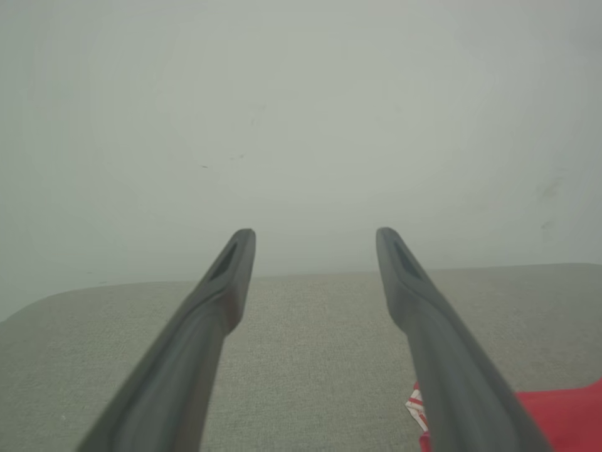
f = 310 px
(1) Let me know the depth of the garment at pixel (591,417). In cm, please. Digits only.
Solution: 24.7
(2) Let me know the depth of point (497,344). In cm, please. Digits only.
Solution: 34.5
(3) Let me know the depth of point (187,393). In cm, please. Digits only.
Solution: 6.3
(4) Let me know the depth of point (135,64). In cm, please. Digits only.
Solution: 56.6
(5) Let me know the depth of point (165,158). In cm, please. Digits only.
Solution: 63.1
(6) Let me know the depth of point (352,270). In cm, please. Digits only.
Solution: 75.3
